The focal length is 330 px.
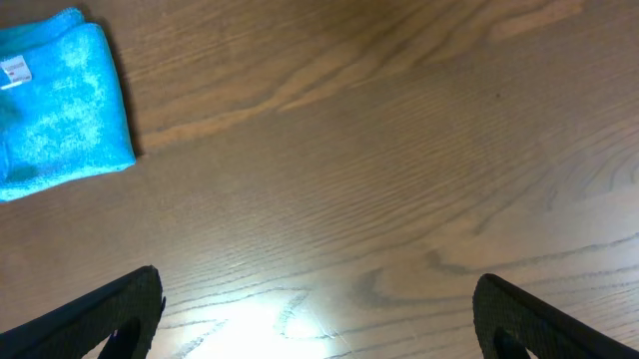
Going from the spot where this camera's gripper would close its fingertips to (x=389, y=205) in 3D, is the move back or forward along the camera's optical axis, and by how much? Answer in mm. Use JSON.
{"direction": "forward", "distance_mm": 232}

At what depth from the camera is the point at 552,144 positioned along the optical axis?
0.326m

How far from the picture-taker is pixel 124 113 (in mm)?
316

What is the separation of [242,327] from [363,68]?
0.290m

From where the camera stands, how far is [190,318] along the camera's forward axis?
32.5cm

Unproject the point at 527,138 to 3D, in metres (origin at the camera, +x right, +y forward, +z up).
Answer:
(0.215, 0.327, 0.041)

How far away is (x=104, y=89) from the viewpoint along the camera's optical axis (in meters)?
0.308

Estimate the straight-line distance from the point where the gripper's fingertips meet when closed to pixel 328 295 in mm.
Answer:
246

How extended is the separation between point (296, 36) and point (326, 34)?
0.032 m

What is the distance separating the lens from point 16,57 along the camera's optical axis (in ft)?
1.011

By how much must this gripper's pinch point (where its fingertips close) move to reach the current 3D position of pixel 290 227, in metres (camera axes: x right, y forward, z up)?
(-0.026, 0.231, -0.015)

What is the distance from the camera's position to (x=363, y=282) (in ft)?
1.068

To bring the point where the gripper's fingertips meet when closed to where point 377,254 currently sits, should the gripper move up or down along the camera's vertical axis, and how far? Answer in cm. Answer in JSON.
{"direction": "down", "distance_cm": 4.2}

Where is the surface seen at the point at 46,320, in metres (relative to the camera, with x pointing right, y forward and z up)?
(-0.052, 0.062, -0.027)

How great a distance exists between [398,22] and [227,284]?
318 millimetres

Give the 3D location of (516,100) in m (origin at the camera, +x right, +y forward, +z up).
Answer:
(0.204, 0.327, 0.079)

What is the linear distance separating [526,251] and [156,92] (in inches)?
16.10

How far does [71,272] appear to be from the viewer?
1.069 ft

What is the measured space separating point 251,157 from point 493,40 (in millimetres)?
274

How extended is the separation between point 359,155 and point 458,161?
10.0 cm

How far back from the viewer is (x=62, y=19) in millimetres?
306

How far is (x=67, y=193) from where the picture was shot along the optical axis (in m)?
0.327
